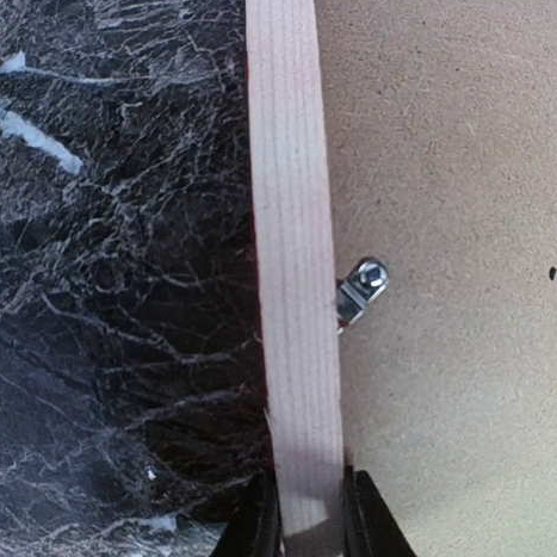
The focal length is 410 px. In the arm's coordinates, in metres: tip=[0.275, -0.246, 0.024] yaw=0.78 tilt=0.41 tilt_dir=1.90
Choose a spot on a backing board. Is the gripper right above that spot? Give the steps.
Backing board: at (503, 223)
Where the gripper would land: (311, 489)
Error right in the picture ~ 0.053 m
Error up in the picture ~ 0.065 m
Picture right, in the arm's axes = (cos(yaw), sin(yaw)) = (cos(0.78), sin(0.78)) = (0.711, 0.703)
Picture up, in the arm's axes = (-sin(yaw), cos(yaw)) = (-0.703, 0.711)
Move = error right * picture right + error up * picture up = 0.053 * (0.711, 0.703) + 0.065 * (-0.703, 0.711) = (-0.008, 0.083) m
New position = tip + move = (0.275, -0.246) + (-0.008, 0.083) = (0.267, -0.163) m
Length of the move = sqrt((-0.008)**2 + 0.083**2) = 0.083 m
Lined up (within 0.02 m)? 0.083 >= 0.02, so no
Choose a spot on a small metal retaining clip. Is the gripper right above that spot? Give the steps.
Small metal retaining clip: at (363, 289)
Where the gripper would land: (311, 489)
Error right in the picture ~ 0.014 m
Error up in the picture ~ 0.050 m
Picture right, in the arm's axes = (cos(yaw), sin(yaw)) = (cos(0.78), sin(0.78)) = (0.711, 0.703)
Picture up, in the arm's axes = (-sin(yaw), cos(yaw)) = (-0.703, 0.711)
Move = error right * picture right + error up * picture up = 0.014 * (0.711, 0.703) + 0.050 * (-0.703, 0.711) = (-0.025, 0.045) m
New position = tip + move = (0.275, -0.246) + (-0.025, 0.045) = (0.250, -0.201) m
Length of the move = sqrt((-0.025)**2 + 0.045**2) = 0.051 m
Lined up (within 0.02 m)? 0.051 >= 0.02, so no
